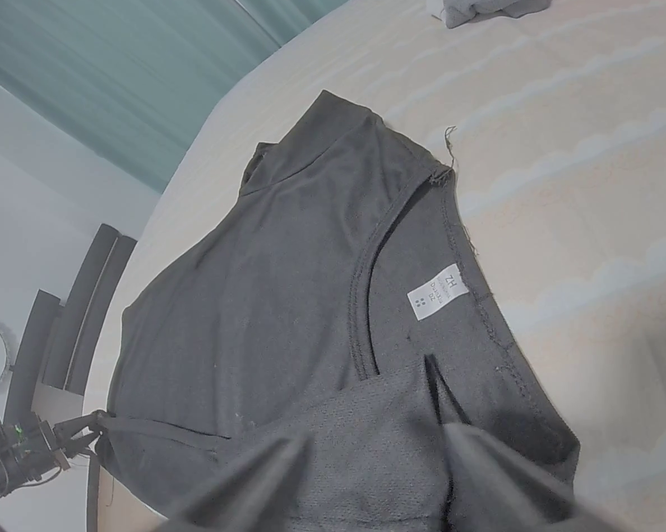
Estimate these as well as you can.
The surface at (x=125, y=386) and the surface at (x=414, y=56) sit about 62.2cm from each other.
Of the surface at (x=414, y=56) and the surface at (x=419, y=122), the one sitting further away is the surface at (x=414, y=56).
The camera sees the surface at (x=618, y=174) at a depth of 10.7cm.
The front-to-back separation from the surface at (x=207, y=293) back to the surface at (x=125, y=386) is 8.3cm.
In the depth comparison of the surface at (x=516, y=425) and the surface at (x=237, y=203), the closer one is the surface at (x=516, y=425).
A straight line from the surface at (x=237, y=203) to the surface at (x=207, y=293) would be 12.0cm long.
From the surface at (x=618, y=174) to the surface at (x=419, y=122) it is 15.8cm.
